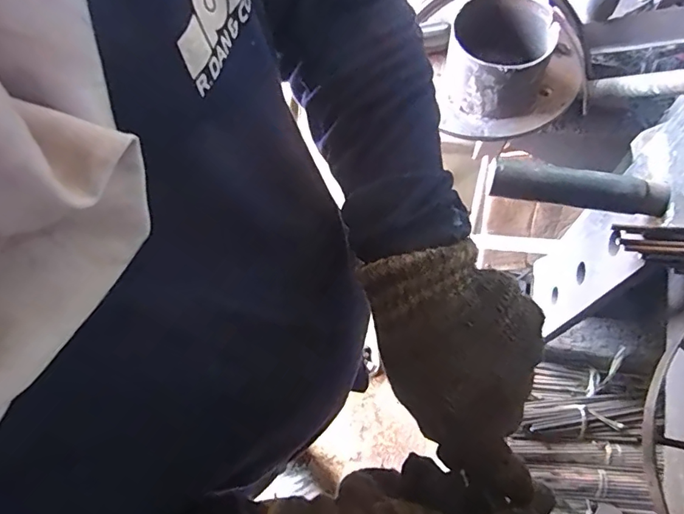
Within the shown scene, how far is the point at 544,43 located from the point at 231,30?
1.375ft

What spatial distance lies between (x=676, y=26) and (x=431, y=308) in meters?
0.59

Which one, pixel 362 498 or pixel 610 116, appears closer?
pixel 362 498

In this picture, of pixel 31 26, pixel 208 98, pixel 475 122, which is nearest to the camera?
pixel 31 26

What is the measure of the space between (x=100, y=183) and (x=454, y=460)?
264 millimetres

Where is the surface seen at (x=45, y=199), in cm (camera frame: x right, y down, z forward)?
(-7.7, -1.5, 13.1)

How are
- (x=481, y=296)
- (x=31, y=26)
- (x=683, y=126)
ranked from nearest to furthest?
(x=31, y=26), (x=481, y=296), (x=683, y=126)

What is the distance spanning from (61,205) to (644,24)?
2.434 feet

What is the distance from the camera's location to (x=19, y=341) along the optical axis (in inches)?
5.96

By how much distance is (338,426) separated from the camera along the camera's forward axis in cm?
122.7

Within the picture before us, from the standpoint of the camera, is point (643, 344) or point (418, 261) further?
point (643, 344)

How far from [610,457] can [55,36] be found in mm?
929

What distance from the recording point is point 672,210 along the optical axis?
40.3cm

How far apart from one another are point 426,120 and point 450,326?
137 millimetres

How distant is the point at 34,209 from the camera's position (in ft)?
0.43

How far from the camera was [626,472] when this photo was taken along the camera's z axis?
77.1 cm

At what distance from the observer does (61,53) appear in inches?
5.56

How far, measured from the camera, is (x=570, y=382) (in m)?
0.84

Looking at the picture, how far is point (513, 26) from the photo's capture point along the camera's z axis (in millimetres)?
531

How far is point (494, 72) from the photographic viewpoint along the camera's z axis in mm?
495

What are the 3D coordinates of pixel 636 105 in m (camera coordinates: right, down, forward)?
(0.402, -0.205, 0.633)

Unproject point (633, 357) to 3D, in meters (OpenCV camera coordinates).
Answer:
(0.517, 0.177, 0.806)

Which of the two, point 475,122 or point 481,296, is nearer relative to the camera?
point 481,296
